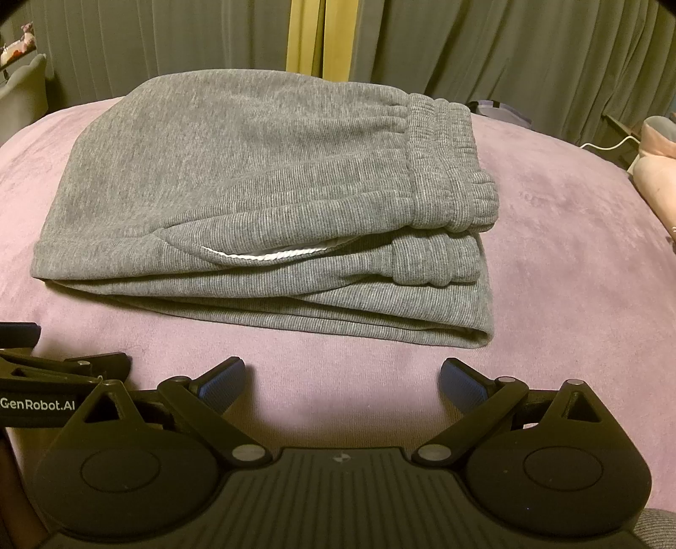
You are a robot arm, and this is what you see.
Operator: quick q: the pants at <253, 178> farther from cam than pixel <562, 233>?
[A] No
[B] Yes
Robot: [A] No
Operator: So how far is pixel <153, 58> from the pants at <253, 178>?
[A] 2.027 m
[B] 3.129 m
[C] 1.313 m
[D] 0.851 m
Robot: [C] 1.313 m
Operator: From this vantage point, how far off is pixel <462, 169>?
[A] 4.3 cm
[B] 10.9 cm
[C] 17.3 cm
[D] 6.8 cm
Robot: [C] 17.3 cm
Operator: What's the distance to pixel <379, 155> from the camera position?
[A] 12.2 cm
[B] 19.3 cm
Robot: [B] 19.3 cm
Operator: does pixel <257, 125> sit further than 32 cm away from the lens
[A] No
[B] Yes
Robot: [A] No
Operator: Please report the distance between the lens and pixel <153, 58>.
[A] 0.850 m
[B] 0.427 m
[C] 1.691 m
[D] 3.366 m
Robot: [A] 0.850 m
